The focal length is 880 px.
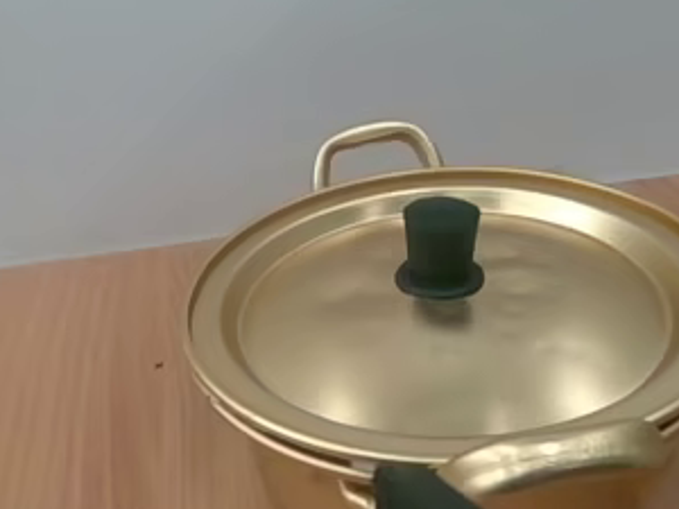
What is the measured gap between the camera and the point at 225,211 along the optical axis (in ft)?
1.594

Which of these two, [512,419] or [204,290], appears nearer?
[512,419]

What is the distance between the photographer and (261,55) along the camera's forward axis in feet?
1.465

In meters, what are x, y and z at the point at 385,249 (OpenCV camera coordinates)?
(0.015, -0.001, 0.312)

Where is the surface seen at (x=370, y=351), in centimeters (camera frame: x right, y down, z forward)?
(0.8, 2.9, 26.0)

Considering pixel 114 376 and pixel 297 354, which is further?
pixel 114 376

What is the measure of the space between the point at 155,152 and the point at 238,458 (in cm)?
19.6

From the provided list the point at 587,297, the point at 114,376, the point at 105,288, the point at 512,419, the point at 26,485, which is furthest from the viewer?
the point at 105,288

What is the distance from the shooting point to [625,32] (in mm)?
468

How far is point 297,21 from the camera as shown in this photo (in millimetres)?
441

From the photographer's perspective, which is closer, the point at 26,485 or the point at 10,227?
the point at 26,485

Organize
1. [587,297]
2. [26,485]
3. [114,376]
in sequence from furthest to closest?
[114,376] > [26,485] > [587,297]

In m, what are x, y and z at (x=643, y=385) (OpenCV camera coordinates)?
(0.078, 0.035, 0.238)

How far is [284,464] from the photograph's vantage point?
0.246 meters

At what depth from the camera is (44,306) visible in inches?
17.43

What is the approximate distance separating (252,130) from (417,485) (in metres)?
0.372

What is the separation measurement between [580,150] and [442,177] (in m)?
0.168

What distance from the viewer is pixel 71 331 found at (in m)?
0.420

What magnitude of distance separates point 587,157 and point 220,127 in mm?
199

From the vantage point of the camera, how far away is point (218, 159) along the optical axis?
18.50 inches

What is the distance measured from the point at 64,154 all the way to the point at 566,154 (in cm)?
26.9

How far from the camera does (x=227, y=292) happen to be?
11.74 inches

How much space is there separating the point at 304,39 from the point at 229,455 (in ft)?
0.712
